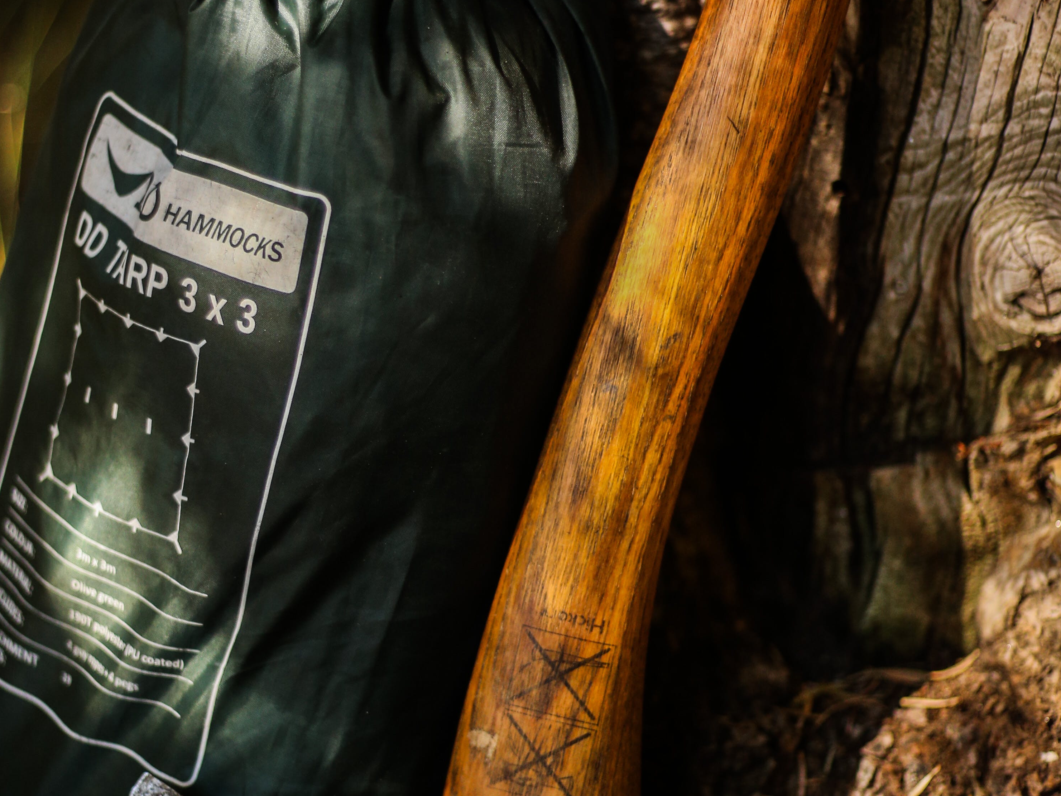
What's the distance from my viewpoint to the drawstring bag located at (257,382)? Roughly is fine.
around 402 millimetres
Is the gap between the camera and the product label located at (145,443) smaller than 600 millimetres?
yes
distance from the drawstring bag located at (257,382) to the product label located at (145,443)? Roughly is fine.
around 34 millimetres
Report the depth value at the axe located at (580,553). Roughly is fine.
around 406 millimetres
